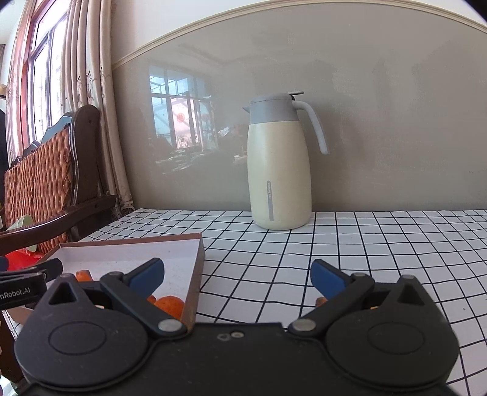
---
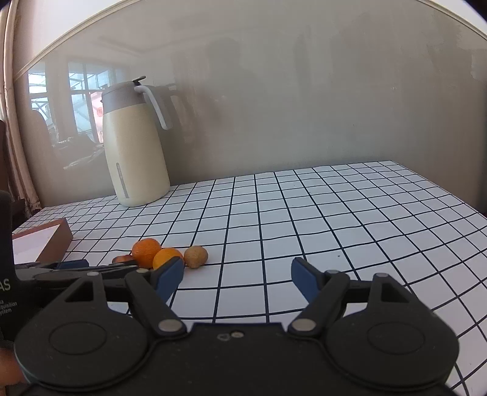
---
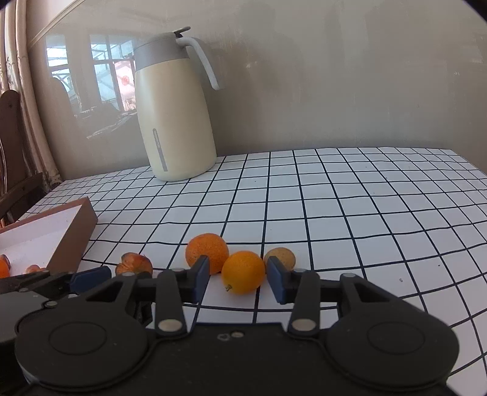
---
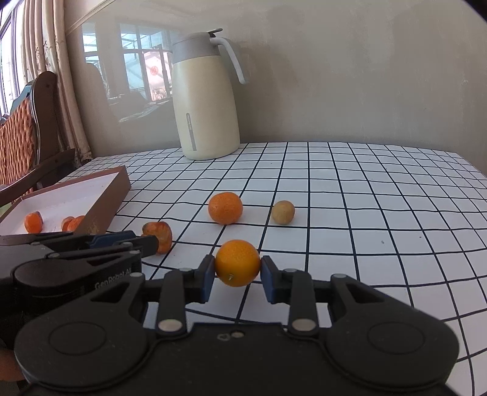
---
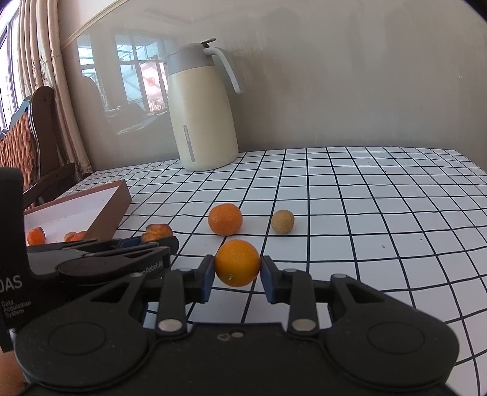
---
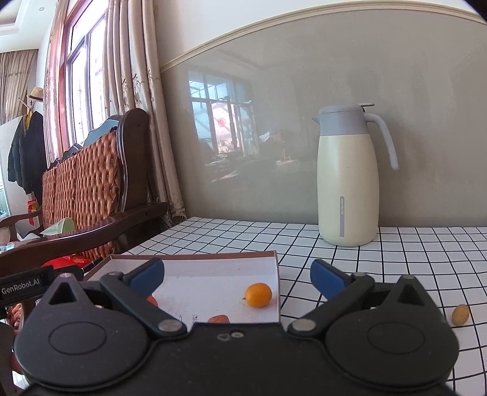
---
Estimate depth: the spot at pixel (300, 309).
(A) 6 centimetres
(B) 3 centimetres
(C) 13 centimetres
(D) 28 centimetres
D
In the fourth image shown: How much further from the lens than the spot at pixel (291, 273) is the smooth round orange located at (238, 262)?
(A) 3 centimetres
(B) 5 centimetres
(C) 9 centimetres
A
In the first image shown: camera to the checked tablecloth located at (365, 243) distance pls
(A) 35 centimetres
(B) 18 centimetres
A
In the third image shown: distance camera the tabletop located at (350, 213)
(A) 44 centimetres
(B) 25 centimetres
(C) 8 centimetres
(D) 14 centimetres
B
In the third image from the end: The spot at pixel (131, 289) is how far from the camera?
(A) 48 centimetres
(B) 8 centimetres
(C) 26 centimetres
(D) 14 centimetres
B
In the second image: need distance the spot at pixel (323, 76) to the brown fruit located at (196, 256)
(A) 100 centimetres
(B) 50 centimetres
B
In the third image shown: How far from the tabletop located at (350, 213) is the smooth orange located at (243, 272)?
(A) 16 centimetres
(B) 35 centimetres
A
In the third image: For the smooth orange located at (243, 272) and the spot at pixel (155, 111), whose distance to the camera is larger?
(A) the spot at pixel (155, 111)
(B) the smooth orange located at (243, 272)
A
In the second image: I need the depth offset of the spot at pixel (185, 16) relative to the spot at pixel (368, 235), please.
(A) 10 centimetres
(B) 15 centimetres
B
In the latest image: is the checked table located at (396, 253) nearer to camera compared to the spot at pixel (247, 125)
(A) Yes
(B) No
A
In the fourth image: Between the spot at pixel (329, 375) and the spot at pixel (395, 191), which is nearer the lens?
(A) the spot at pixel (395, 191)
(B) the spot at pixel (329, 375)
B
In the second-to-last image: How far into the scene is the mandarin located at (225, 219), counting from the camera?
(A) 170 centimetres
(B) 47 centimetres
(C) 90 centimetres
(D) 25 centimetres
D
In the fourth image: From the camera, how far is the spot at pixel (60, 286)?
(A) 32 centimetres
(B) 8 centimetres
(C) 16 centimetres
B
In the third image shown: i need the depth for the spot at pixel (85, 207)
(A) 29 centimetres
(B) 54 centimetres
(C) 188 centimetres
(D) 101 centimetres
A
